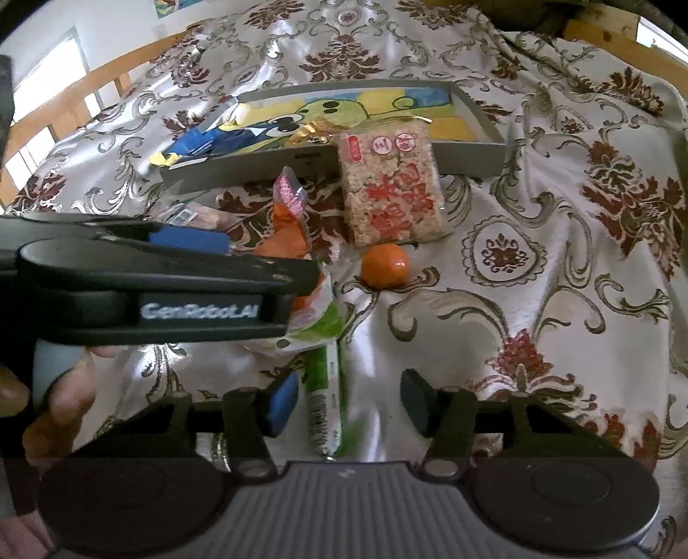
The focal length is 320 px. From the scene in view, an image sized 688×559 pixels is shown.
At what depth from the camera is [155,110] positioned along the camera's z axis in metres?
0.401

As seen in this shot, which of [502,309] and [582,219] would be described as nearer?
[502,309]

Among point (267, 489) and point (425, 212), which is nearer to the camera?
point (267, 489)

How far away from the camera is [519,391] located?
0.148 metres

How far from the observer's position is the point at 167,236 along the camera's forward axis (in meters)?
0.139

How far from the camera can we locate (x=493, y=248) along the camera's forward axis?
22.1 cm

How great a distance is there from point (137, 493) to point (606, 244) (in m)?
0.322

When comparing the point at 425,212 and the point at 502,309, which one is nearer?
the point at 502,309

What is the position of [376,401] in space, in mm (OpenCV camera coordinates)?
(15, 57, 169)

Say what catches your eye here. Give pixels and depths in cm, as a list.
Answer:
- green-and-white stick pack (325, 402): 15.7 cm

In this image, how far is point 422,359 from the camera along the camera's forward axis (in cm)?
17.1

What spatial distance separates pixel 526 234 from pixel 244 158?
25.6cm

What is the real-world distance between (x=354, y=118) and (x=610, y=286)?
36.1 centimetres

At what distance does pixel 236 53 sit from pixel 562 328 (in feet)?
2.534

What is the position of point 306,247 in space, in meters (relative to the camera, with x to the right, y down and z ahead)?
(-0.029, -0.035, 0.215)

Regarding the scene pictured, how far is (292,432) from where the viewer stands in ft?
0.519

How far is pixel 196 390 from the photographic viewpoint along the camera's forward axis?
0.578 feet

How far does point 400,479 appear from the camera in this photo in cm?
5.2
